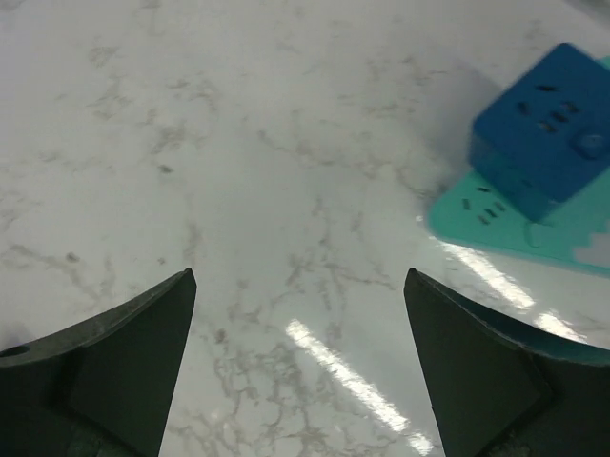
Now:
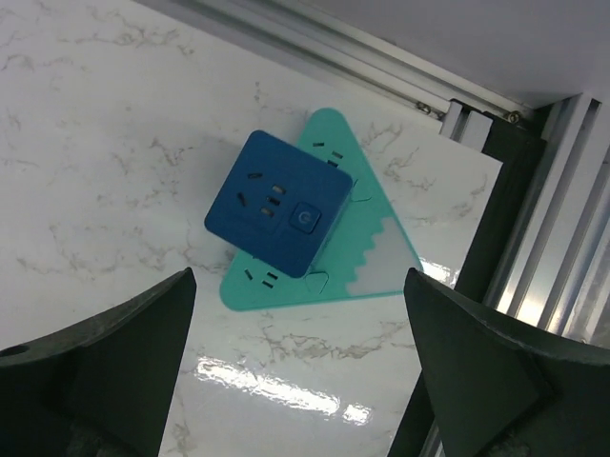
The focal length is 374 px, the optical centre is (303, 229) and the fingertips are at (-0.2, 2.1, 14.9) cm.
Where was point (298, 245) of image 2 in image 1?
[571, 169]
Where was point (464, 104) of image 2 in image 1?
out of view
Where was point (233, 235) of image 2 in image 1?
[502, 140]
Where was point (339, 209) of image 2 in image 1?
out of view
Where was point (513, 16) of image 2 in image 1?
out of view
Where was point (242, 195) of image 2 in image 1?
[524, 105]
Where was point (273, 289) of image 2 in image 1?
[486, 227]
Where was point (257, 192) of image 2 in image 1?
[542, 105]
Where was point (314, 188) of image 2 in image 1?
out of view
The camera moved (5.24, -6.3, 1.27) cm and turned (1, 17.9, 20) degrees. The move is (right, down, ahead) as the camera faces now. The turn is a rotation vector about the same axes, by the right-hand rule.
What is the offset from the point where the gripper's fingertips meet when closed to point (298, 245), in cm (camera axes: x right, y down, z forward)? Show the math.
Match in image 1: (571, 169)
Lens distortion: small
Without the rotation = (571, 169) rotated by (-1, -17.9, -20) degrees = (395, 126)
Shift in y = 126 - 245 = -119 px
Pixels from centre = 126 - 229 = -103 px
Depth = (focal length * move down - pixels from centre * move ahead) / shift = (374 * (-6.3) - (-103) * 1.27) / (-119) = (-2356.2 - (-130.81)) / (-119) = -2225.39 / (-119) = 18.7 cm
Right of the camera = (x - centre x) * depth / focal length = (298 - 303) * 18.7 / 374 = -0.2 cm
Down from the camera = (y - centre y) * depth / focal length = (245 - 229) * 18.7 / 374 = 0.8 cm
Offset = (right, down, depth) - fingertips = (-0.2, 0.8, 18.7) - (-0.2, 2.1, 14.9) = (0.0, -1.3, 3.8) cm
If I closed now, would that point be between the fingertips? no
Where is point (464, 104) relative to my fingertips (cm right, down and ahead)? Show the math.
Match in image 1: out of view, so can't triangulate
Estimated depth ≈ 31.0 cm
Right of the camera ≈ 13.5 cm
Down from the camera ≈ -10.5 cm
Offset = (right, down, depth) - fingertips = (13.5, -10.5, 31.0) - (-0.2, 2.1, 14.9) = (13.7, -12.6, 16.1) cm
If I closed now, would that point be between the fingertips? no
